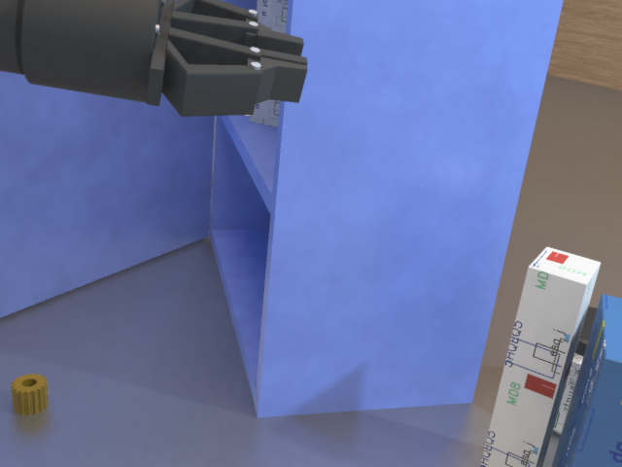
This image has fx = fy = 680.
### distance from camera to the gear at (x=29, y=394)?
0.538 m

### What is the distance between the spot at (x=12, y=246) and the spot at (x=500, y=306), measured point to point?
0.547 m

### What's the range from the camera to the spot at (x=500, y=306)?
0.813 m

